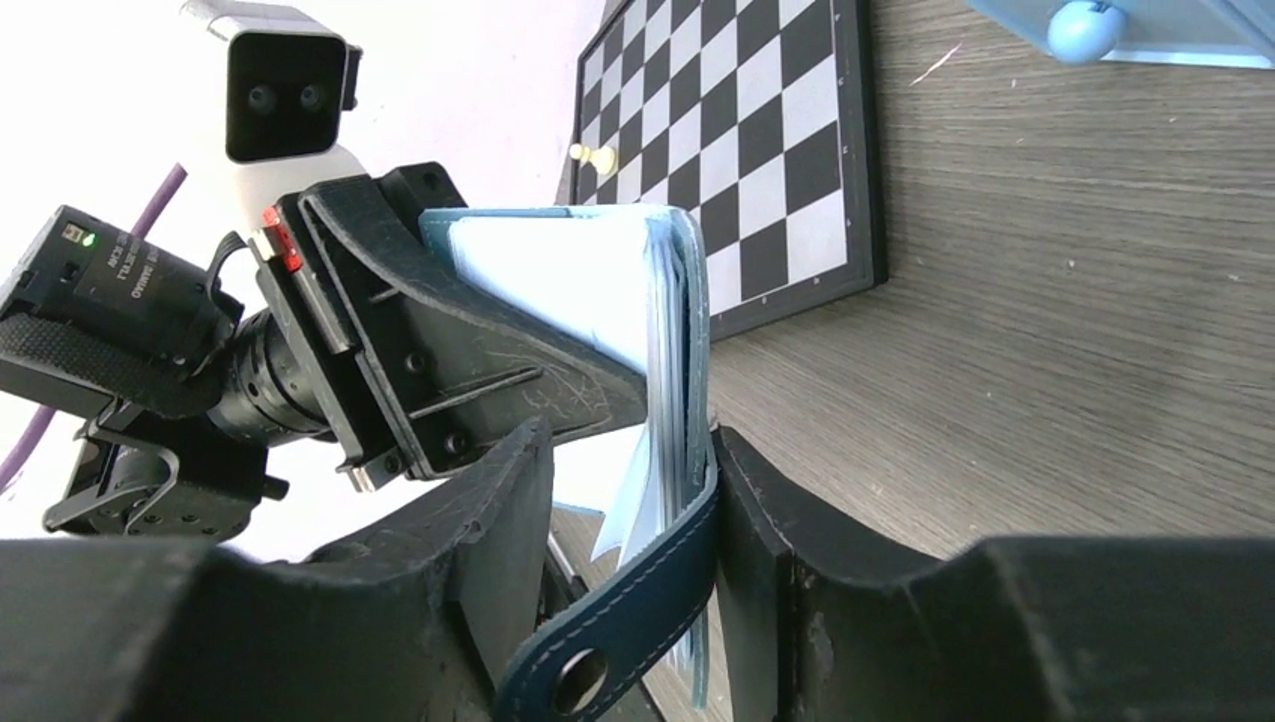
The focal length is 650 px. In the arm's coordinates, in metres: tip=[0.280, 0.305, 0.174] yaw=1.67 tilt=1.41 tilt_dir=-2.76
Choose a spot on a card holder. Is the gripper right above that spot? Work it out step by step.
Card holder: pixel (603, 288)
Spot straight below the gripper: (1021, 496)
Error right in the picture ≈ -0.018 m
Error up in the picture ≈ 0.047 m
Picture right, in the arm's axes = (cos(yaw), sin(yaw)) = (cos(1.67), sin(1.67)) = (-0.099, 0.995)
Picture up, in the arm's axes = (-sin(yaw), cos(yaw)) = (-0.995, -0.099)
Move = error right * picture right + error up * picture up = -0.018 * (-0.099, 0.995) + 0.047 * (-0.995, -0.099) = (-0.045, -0.023) m
Goal = tip + move = (0.280, 0.305) + (-0.045, -0.023) = (0.235, 0.282) m
Length of the move = sqrt((-0.045)^2 + (-0.023)^2) = 0.051 m
Lined up (within 0.02 m)? 0.051 >= 0.02, so no
